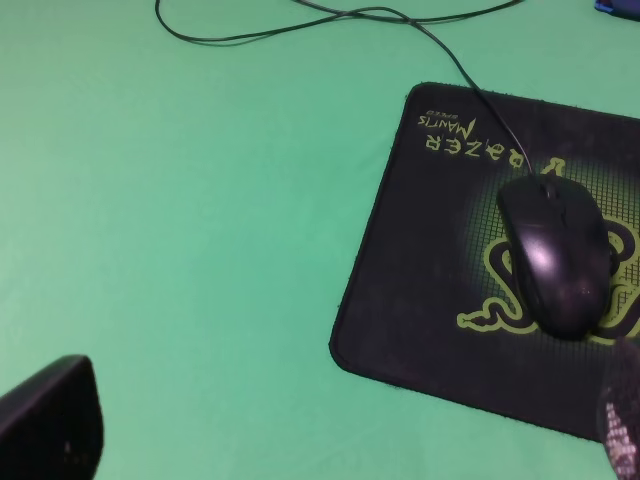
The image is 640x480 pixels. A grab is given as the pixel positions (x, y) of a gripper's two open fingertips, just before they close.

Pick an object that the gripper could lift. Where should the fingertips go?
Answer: [[492, 258], [612, 247]]

